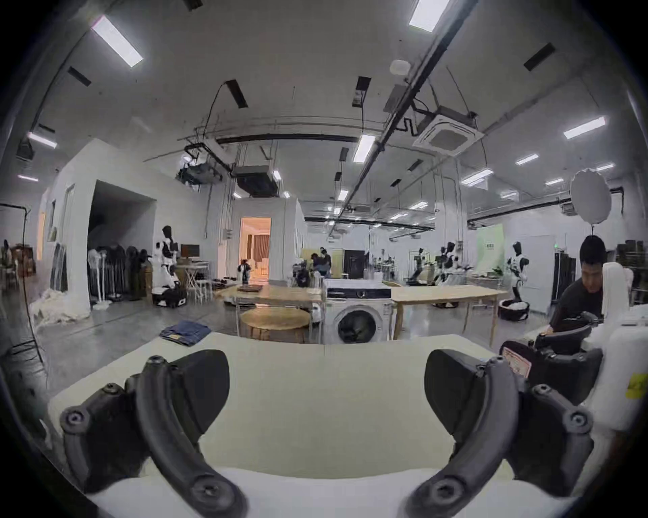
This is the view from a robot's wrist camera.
Give me the depth of the spot at (247, 180).
16.6 feet.

Depth reading at the spot at (451, 309)?
12.4 feet.

Give the depth of the spot at (176, 219) relative to the camera.
14.1 feet.

Can you tell how far the spot at (299, 95) is from the camera?
12.4 feet.

Need the farther of the spot at (455, 197) and the spot at (460, 133) from the camera.
The spot at (455, 197).

